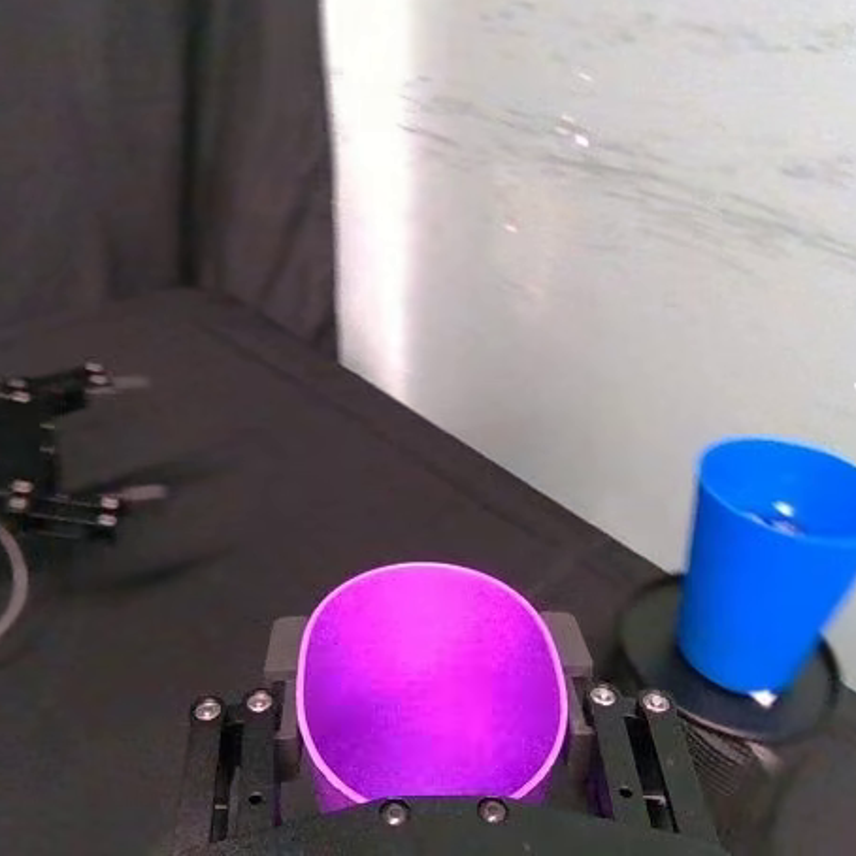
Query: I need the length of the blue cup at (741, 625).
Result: Approximately 94 mm
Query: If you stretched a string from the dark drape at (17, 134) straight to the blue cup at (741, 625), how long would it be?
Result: Approximately 744 mm
